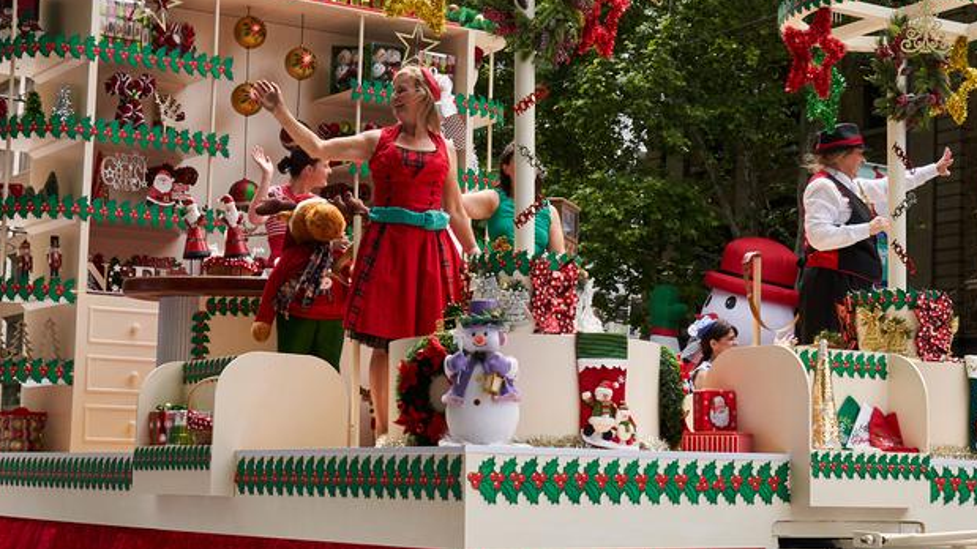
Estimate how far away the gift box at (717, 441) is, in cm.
803.1
